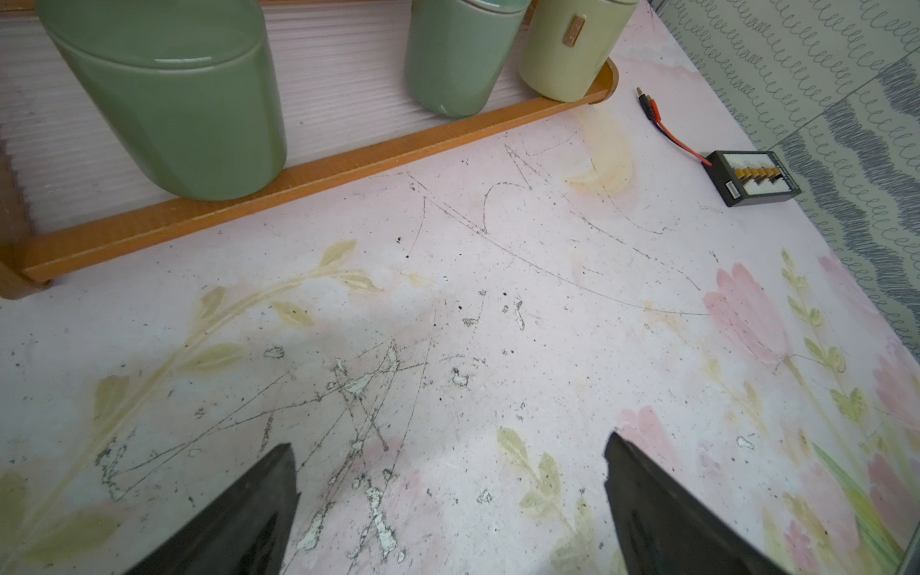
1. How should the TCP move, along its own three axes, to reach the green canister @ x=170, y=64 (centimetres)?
10.7 centimeters to the left, 10.1 centimeters up, 8.1 centimeters forward.
